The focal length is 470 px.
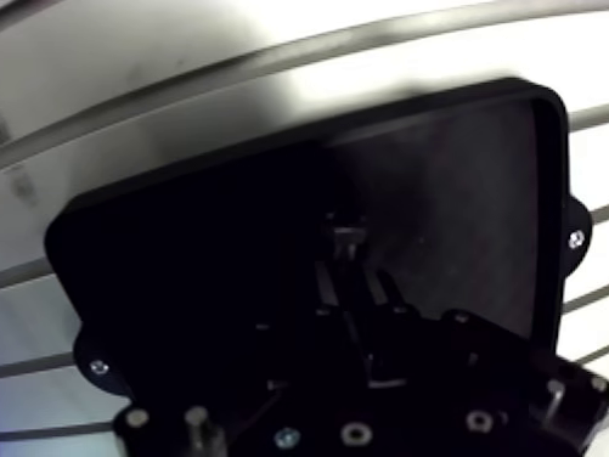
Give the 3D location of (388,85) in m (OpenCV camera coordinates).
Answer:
(0.030, -0.050, 0.159)

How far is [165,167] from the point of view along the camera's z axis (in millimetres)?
159

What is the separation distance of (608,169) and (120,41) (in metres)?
0.212

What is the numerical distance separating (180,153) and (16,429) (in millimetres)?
199

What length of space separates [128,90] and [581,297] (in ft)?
0.782

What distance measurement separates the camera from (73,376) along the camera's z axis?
0.202 metres

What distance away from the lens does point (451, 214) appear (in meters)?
0.178

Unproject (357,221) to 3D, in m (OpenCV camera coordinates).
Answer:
(0.019, -0.002, 0.162)

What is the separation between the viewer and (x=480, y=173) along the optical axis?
0.563 ft

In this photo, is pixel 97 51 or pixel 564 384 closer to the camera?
pixel 564 384

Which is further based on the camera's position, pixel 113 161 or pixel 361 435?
pixel 113 161

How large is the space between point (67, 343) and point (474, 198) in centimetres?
19.0

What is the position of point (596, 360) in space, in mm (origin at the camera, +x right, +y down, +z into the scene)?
(186, 81, 244)

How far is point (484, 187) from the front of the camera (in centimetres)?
17.4

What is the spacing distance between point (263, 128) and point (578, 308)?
0.629 ft

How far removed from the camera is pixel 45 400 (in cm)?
20.8

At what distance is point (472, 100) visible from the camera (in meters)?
0.150

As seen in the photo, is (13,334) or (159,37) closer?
(159,37)

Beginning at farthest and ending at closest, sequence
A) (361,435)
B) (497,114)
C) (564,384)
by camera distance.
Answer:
1. (497,114)
2. (564,384)
3. (361,435)

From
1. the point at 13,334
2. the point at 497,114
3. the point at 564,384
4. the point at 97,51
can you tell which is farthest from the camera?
the point at 13,334

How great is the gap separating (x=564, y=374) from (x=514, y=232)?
90mm

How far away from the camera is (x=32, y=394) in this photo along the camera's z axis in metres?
0.205

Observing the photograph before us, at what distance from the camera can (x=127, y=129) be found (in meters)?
0.155
